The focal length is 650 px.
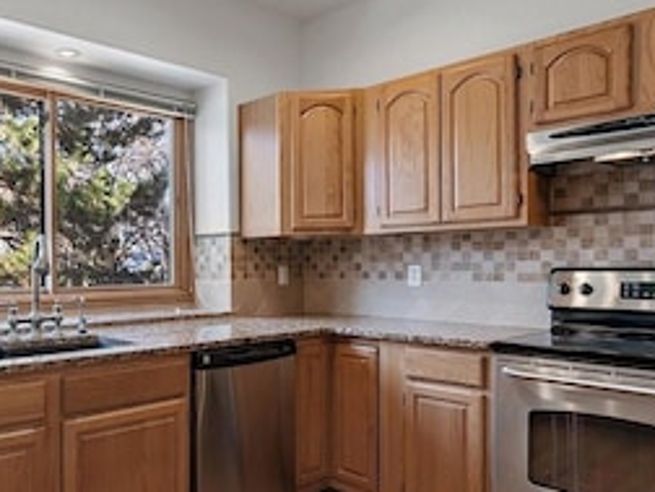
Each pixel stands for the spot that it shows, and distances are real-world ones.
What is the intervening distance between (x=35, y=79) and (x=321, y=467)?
2.28 m

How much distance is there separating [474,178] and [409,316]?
0.87m

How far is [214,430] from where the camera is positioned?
254cm

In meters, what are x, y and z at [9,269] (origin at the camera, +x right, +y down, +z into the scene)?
(-1.50, 0.11, 2.77)

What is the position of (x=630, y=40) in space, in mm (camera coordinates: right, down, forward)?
(1033, -743, 2824)

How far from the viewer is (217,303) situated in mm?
3567

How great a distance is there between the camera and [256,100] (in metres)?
3.63

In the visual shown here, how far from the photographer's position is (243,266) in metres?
3.64

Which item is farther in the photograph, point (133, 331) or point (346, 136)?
point (346, 136)

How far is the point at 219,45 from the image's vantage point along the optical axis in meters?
3.51

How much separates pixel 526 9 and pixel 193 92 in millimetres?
1653

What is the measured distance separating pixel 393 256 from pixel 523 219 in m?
0.84

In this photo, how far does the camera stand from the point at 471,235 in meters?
3.49

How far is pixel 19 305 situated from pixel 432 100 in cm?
215

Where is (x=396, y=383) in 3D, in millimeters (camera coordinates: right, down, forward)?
(250, 609, 2985)

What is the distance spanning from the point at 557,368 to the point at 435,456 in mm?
634

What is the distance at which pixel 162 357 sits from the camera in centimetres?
235

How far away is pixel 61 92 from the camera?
118 inches

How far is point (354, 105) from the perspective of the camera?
354 cm
